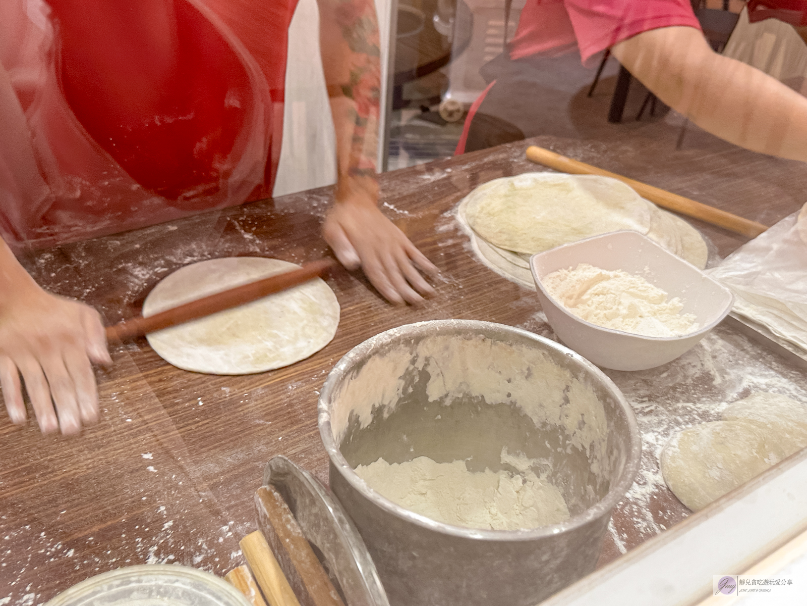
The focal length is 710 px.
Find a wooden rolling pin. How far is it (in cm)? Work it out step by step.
Position in the image: (651, 194)
Edge pixels: (527, 149), (762, 231)
Apparent span = √((762 - 527)² + (231 - 149)²) = 249 px
Physical span ≈ 33.9 cm
Depth = focal length × physical span / apparent span = 710 × 33.9 / 249 = 96.7 cm
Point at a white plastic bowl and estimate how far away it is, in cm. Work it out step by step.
Position in the image: (658, 274)
Edge pixels: (536, 285), (726, 313)
Apparent span = √((726 - 536)² + (313 - 285)²) = 192 px
Physical span ≈ 19.6 cm
Depth = focal length × physical span / apparent span = 710 × 19.6 / 192 = 72.5 cm
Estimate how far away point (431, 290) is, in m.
0.811
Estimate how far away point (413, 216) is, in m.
0.948
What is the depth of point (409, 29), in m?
0.896
